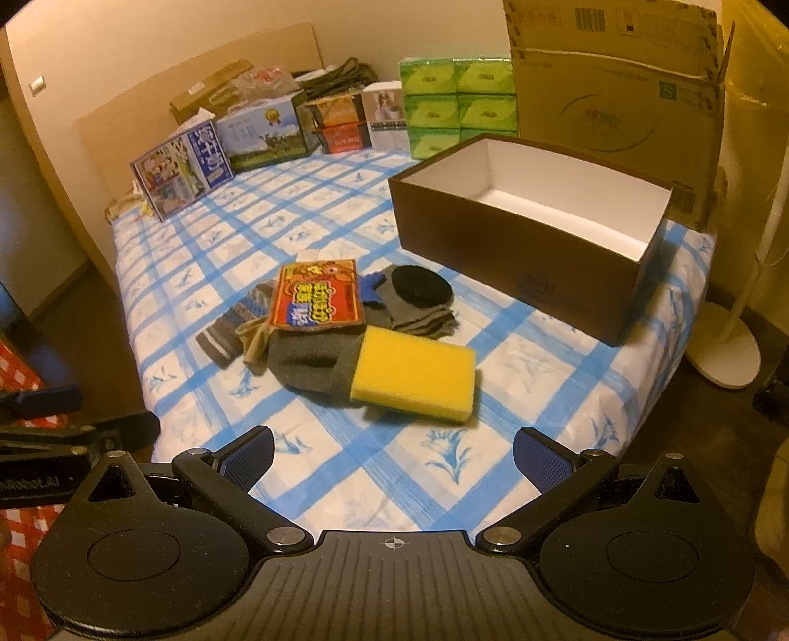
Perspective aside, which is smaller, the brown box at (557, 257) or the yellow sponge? the yellow sponge
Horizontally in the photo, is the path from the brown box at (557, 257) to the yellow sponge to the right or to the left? left
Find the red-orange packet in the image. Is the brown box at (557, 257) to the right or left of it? right
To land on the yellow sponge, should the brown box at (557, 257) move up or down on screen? down
